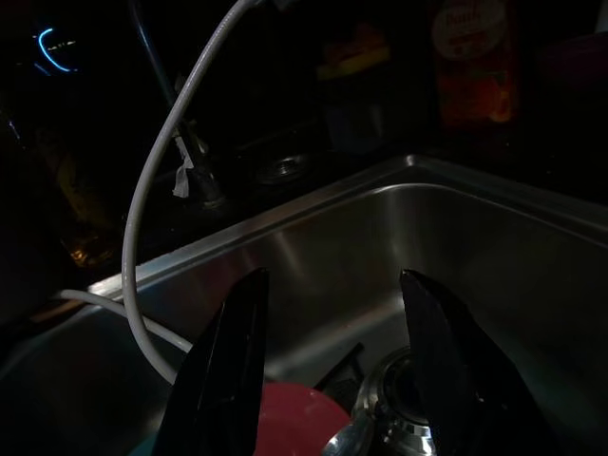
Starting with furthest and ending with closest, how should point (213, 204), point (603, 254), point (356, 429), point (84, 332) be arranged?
point (213, 204)
point (84, 332)
point (356, 429)
point (603, 254)

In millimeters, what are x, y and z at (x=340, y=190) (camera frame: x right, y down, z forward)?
(48, -38, 496)

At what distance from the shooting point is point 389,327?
51.7cm

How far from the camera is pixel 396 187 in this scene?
1.581ft

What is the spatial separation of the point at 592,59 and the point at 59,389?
644 millimetres

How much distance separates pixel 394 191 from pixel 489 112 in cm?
14.0

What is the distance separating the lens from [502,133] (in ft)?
1.449

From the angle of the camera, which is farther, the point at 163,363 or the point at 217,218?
the point at 217,218

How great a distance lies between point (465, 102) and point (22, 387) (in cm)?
56.2

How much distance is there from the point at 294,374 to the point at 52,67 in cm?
47.0

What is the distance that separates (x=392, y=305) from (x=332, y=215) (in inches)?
6.15

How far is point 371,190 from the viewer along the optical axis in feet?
1.602

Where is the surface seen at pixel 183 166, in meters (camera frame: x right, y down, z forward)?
(-0.142, -0.064, 0.462)

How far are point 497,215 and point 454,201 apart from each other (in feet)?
0.189

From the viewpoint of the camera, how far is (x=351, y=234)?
492 mm

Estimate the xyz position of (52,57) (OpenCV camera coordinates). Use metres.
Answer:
(-0.289, -0.187, 0.448)

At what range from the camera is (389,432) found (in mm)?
344

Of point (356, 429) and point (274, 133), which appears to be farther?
point (274, 133)

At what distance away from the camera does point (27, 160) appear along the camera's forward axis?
0.399m

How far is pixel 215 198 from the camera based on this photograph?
50.1cm

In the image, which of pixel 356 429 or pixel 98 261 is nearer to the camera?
pixel 356 429

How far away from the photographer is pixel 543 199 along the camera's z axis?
338mm

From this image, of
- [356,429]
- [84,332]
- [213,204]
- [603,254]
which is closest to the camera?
[603,254]
